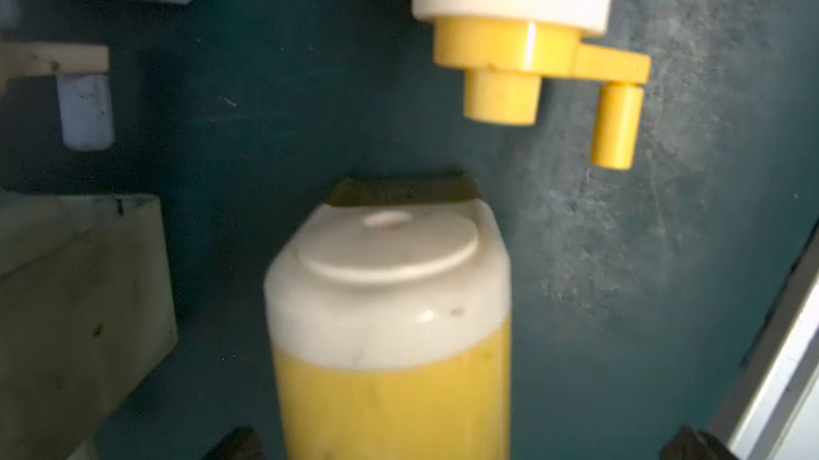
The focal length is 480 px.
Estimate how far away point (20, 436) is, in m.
0.096
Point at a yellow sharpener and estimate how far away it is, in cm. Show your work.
Pixel: (508, 54)
Endpoints: (521, 124), (558, 25)
Size in pixels = sqrt((558 - 521)^2 + (124 - 25)^2) = 106 px
Real size ≈ 1.8 cm
Depth = focal length * real size / size in pixels = 480 * 1.8 / 106 = 8.2 cm
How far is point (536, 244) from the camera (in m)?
0.163
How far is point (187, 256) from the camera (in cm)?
15.5
